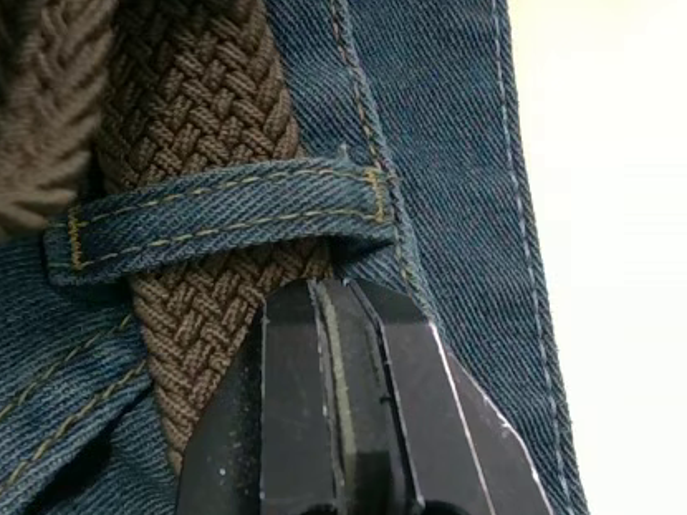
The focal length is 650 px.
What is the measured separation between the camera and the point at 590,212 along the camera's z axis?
0.13m

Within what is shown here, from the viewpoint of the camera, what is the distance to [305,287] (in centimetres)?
8.6

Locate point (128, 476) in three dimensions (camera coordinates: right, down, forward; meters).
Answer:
(-0.029, 0.029, 0.085)

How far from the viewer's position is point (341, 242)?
96 mm

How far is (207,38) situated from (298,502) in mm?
67

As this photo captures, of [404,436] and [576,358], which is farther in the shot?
[576,358]

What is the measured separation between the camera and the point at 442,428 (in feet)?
0.20

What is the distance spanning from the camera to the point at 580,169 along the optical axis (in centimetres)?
13.6

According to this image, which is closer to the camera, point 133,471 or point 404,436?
point 404,436

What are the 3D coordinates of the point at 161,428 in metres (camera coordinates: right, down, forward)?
(-0.025, 0.023, 0.087)

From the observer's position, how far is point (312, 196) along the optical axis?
0.300 ft

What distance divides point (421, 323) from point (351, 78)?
4.6 centimetres

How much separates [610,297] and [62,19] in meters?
0.11

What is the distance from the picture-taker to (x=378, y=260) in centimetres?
9.6

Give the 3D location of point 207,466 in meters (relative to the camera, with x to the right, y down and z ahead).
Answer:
(-0.013, 0.019, 0.060)

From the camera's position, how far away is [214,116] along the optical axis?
92 mm

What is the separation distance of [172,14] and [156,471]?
6.4 centimetres

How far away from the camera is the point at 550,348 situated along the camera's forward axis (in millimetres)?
107

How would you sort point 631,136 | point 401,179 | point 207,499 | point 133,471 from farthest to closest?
point 631,136, point 401,179, point 133,471, point 207,499

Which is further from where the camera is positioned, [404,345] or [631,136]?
[631,136]

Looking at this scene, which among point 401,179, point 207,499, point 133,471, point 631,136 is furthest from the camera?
point 631,136

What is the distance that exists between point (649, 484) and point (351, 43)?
0.309 ft

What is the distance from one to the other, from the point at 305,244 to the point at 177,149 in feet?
0.07
